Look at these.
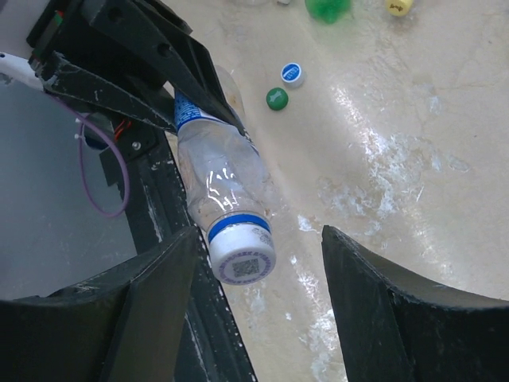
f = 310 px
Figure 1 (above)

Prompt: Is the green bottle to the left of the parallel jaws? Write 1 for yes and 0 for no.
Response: 0

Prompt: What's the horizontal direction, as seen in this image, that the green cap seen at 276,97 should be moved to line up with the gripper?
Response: left

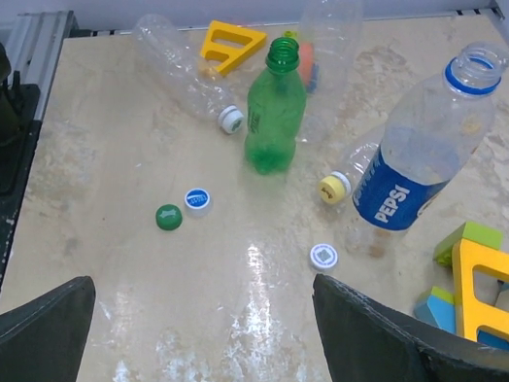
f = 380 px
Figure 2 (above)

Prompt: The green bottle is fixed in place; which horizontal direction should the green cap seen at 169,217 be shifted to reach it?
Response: right

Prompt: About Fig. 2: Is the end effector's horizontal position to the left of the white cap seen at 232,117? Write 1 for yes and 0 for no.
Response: 1

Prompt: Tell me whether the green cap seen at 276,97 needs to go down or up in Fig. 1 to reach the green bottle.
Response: up

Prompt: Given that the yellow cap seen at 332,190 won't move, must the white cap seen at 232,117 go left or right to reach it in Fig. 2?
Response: right

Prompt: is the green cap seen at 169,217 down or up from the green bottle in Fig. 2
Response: down

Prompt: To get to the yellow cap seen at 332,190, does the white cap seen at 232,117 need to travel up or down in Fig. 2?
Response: down

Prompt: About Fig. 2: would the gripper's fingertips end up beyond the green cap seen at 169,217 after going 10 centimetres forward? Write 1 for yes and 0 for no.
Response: 0

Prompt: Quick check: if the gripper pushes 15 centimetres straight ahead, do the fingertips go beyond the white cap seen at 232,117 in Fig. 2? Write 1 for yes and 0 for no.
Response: 0

